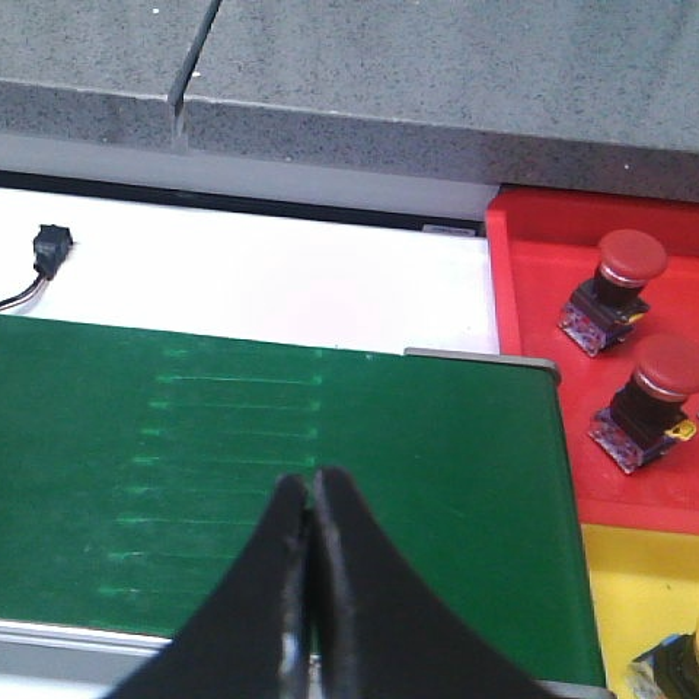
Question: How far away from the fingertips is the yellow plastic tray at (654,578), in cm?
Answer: That's about 31.3 centimeters.

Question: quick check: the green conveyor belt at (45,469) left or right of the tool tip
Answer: The answer is left.

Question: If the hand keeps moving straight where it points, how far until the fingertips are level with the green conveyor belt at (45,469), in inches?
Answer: 6.8 inches ahead.

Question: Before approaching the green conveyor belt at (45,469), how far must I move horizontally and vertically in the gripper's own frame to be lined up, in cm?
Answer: Go 11.7 centimeters left and 9.4 centimeters down.

